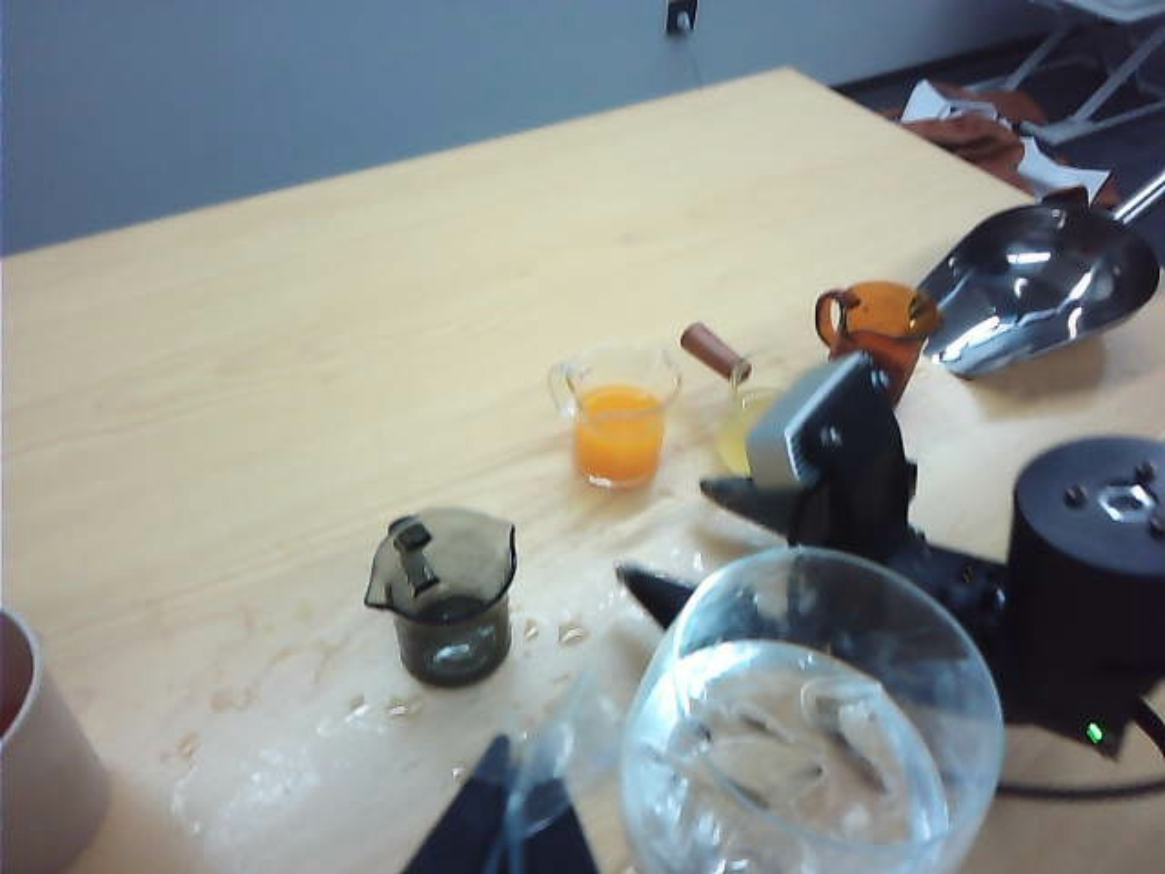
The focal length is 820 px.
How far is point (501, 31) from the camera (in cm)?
177.3
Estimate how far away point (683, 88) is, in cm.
220.7
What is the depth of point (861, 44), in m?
2.542
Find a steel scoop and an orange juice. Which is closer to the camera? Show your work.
Steel scoop: at (1042, 277), depth ≈ 58.3 cm
Orange juice: at (621, 417), depth ≈ 43.2 cm
Comparison: 43.2 < 58.3
Closer to the camera: orange juice
